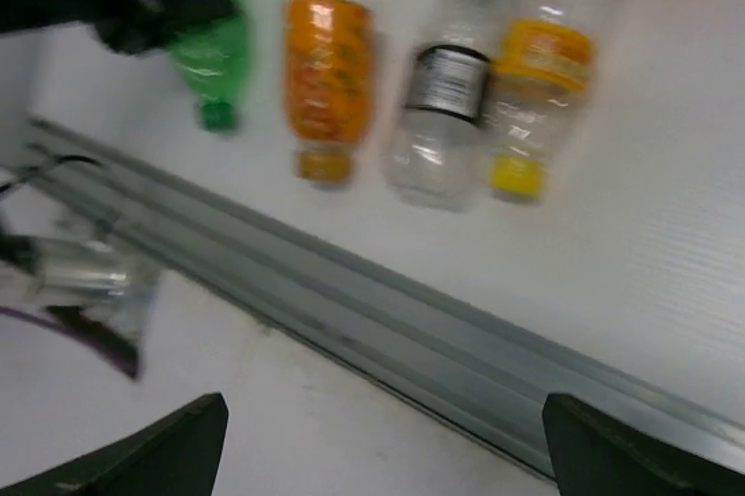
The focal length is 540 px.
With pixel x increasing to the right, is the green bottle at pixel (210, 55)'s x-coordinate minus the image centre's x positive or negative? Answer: negative
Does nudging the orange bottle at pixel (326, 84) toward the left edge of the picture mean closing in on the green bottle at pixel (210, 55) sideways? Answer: yes
